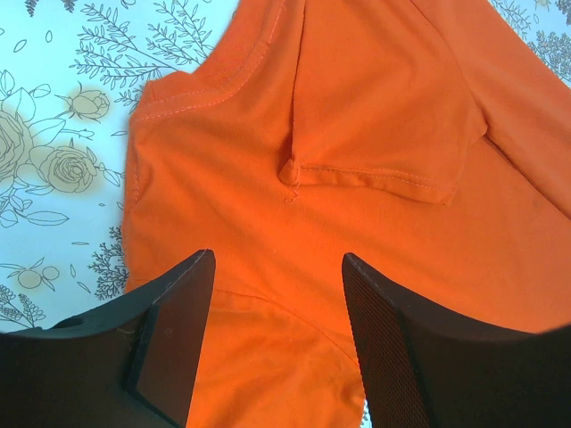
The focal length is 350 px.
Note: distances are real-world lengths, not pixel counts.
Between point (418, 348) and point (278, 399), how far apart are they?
0.702 feet

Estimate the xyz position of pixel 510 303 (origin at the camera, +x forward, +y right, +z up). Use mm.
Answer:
(333, 223, -83)

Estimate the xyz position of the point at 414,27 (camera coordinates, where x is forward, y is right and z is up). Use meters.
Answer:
(0.254, 0.100, 0.140)

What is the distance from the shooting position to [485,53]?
11.17 inches

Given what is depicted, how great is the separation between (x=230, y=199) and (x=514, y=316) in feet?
1.00

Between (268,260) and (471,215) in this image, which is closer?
(268,260)

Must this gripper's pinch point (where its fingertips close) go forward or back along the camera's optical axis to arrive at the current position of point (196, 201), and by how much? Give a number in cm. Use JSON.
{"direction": "forward", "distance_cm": 6.6}

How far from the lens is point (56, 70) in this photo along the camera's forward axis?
0.19 meters

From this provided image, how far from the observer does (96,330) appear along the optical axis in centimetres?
6.5

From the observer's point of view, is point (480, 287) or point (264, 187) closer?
point (264, 187)

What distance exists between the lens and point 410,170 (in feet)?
0.85

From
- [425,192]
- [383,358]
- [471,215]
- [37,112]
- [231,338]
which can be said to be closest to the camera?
[383,358]

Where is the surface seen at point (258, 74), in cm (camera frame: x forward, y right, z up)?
(22.3, -1.3, 9.1)

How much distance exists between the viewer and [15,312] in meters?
0.20

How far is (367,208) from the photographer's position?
26.4cm

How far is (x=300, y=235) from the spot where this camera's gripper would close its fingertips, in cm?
10.0

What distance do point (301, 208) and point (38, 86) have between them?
170 millimetres

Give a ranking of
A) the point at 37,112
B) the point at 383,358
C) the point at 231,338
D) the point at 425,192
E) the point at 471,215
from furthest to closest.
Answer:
the point at 471,215
the point at 425,192
the point at 231,338
the point at 37,112
the point at 383,358

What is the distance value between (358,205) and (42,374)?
0.767 feet

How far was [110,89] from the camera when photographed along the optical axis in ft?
0.66

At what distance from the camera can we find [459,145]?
0.902ft

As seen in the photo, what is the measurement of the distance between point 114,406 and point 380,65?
0.26 m

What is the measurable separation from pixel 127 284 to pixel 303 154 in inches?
5.43

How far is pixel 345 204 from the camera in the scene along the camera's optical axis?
10.13 inches

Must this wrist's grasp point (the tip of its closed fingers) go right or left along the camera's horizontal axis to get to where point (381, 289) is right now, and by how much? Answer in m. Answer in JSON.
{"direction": "right", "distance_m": 0.030}

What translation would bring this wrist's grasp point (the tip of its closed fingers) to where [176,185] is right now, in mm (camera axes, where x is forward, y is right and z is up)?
(60, -60, 37)

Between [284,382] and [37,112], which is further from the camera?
[284,382]
